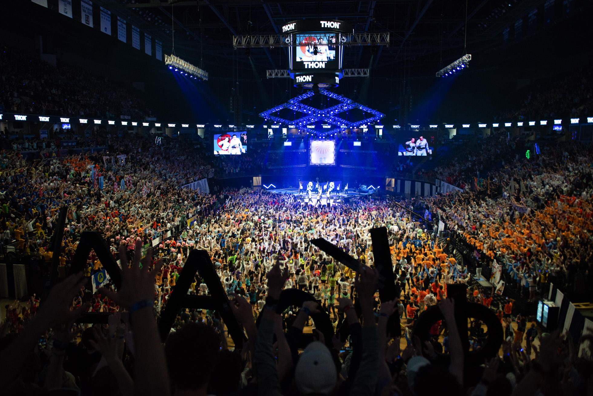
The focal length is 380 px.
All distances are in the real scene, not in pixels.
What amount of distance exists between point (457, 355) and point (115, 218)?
1635cm

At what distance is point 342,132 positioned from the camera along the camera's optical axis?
148ft

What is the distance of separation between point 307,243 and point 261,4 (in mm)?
14249

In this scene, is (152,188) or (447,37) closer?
(152,188)

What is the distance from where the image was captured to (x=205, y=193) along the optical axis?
105 feet

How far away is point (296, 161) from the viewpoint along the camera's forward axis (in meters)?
44.8

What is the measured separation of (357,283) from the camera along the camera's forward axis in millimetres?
2374

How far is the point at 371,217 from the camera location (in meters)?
22.3

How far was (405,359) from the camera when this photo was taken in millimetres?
3518

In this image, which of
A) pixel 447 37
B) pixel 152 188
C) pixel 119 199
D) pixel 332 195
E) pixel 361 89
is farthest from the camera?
pixel 361 89

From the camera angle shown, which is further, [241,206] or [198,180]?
[198,180]

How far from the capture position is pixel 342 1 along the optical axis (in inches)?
791

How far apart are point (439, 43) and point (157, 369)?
36.7 meters

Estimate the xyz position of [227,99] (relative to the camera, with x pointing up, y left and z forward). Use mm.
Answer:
(11347, 7921, 44065)

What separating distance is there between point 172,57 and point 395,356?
18.3 meters

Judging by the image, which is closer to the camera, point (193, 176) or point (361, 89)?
point (193, 176)

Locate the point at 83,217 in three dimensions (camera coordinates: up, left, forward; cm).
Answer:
(-79, 854, 1539)

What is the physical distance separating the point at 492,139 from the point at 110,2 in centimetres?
2960

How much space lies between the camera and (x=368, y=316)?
221 centimetres

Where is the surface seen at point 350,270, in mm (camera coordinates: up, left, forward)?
(-2286, -1692, 12128)

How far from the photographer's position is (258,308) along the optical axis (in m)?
10.0

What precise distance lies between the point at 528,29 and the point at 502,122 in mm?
6978

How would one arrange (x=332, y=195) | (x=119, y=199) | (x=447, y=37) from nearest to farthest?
(x=119, y=199) < (x=447, y=37) < (x=332, y=195)
